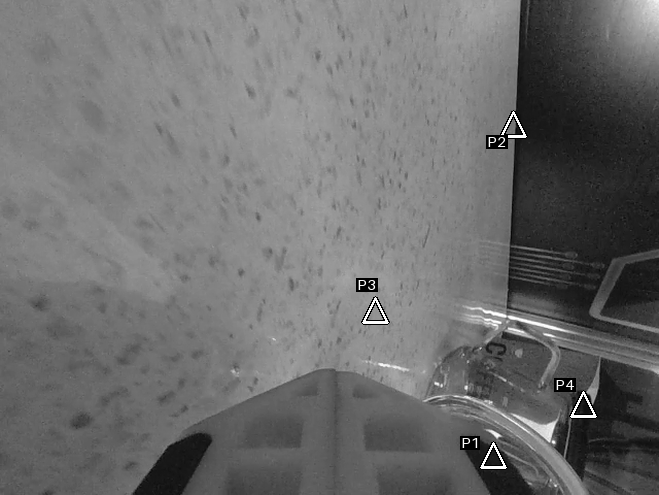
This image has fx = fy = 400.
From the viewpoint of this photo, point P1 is 58 mm away.
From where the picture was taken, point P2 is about 406 mm away.
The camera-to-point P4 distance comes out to 247 mm.
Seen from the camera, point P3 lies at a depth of 164 mm.
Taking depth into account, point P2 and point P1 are 415 mm apart.
